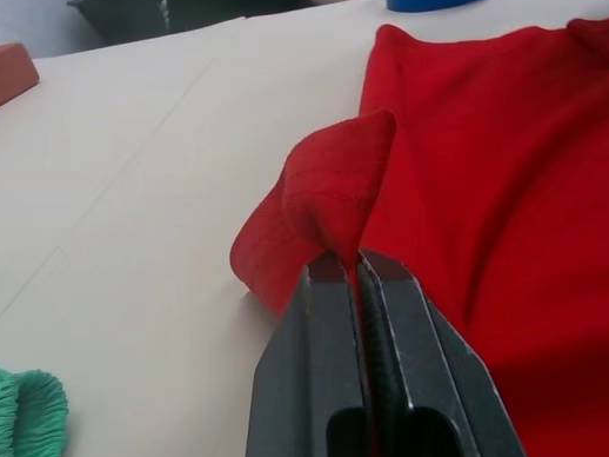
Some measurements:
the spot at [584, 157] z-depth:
205 mm
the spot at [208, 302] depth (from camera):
191 mm
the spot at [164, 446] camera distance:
144 mm
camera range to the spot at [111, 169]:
331 mm
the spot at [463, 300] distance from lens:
143 mm
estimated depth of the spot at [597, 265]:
149 mm
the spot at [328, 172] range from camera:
101 mm
